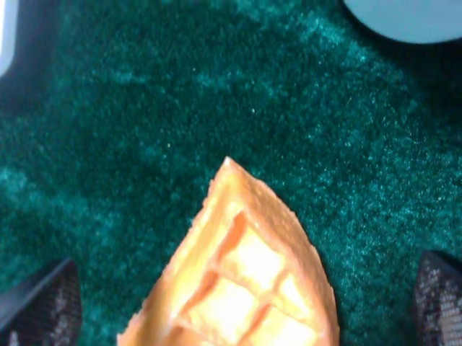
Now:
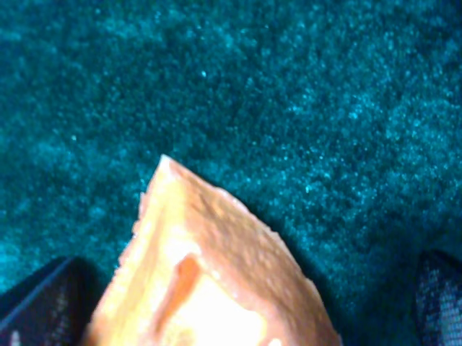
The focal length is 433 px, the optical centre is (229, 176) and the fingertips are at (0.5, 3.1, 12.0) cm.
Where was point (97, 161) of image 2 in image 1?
[180, 161]
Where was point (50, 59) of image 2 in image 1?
[160, 96]
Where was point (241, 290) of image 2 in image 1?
[271, 236]
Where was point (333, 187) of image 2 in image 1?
[333, 191]
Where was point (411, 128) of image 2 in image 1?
[386, 155]
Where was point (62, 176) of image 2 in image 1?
[156, 170]
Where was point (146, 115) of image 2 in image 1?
[214, 134]
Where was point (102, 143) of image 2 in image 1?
[185, 150]
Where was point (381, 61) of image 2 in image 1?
[367, 110]
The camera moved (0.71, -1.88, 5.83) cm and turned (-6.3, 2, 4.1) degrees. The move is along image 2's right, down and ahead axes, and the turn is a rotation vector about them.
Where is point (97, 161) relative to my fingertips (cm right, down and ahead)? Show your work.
Match in image 1: (180, 161)
Lens distortion: small
Corrected for the turn = (180, 161) rotated by (6.3, -2, -4.1) degrees = (161, 117)
Parallax in x = 161 - 97 = 64 px
Pixels from centre = 161 - 229 = -68 px
Depth = (focal length × move right - pixels from centre × move ahead) / parallax = (433 × 0.71 - (-68) × 5.83) / 64 = (307.43 - (-396.44)) / 64 = 703.87 / 64 = 11.0 cm
Right of the camera = (x - centre x) × depth / focal length = (97 - 229) × 11.0 / 433 = -3.4 cm
Down from the camera = (y - centre y) × depth / focal length = (161 - 176) × 11.0 / 433 = -0.4 cm
Offset = (right, down, depth) - fingertips = (-3.4, -0.4, 11.0) - (0.5, 3.1, 12.0) = (-3.9, -3.5, -1.0) cm
Between the fingers? no
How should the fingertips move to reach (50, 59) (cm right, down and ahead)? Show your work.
Match in image 1: (160, 96)
Lens distortion: small
Corrected for the turn = (160, 96) rotated by (6.3, -2, -4.1) degrees = (135, 51)
Parallax in x = 135 - 50 = 85 px
Pixels from centre = 135 - 229 = -94 px
Depth = (focal length × move right - pixels from centre × move ahead) / parallax = (433 × 0.71 - (-94) × 5.83) / 85 = (307.43 - (-548.02)) / 85 = 855.45 / 85 = 10.1 cm
Right of the camera = (x - centre x) × depth / focal length = (50 - 229) × 10.1 / 433 = -4.2 cm
Down from the camera = (y - centre y) × depth / focal length = (59 - 176) × 10.1 / 433 = -2.7 cm
Offset = (right, down, depth) - fingertips = (-4.2, -2.7, 10.1) - (0.5, 3.1, 12.0) = (-4.7, -5.8, -1.9) cm
Between the fingers? no
